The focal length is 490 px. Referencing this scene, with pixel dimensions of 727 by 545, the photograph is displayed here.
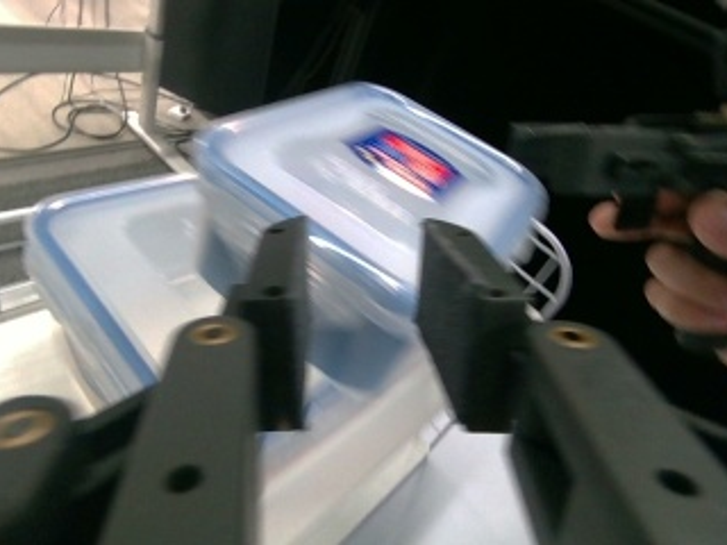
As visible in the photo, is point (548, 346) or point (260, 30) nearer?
point (548, 346)

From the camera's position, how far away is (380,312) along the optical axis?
5.71 inches

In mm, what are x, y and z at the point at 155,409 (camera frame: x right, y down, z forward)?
(-26, 17, 60)

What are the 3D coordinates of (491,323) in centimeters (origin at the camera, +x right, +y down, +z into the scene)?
(2.1, 0.9, 8.4)

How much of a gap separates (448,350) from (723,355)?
0.22 m

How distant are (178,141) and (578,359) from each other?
1.99 m

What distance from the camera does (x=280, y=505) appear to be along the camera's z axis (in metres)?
0.19

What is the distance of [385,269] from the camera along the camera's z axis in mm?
151

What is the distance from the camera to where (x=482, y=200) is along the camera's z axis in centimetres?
19.5

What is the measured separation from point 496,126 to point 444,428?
881 mm

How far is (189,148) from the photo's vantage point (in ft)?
6.06

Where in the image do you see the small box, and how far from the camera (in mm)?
(373, 171), 188 mm

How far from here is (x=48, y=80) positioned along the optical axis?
186.7cm

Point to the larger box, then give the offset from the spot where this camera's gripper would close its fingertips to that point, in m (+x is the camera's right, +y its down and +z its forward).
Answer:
(112,262), offset (-0.090, -0.010, 0.051)

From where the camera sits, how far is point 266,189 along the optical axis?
6.30 inches

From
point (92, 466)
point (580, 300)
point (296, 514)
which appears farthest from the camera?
point (580, 300)

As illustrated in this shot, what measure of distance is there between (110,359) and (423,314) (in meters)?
0.10

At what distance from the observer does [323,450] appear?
210 mm

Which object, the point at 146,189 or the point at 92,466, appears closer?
the point at 92,466
